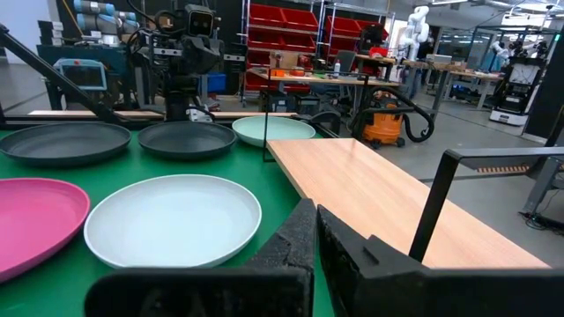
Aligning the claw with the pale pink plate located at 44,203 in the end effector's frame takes 298 mm to the left and 113 mm down.
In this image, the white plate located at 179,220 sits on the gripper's left.
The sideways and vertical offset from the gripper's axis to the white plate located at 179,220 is 137 mm to the left and 134 mm down.
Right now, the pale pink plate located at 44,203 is 376 mm from the gripper tips.
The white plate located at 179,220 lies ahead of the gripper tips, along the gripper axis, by 198 mm.
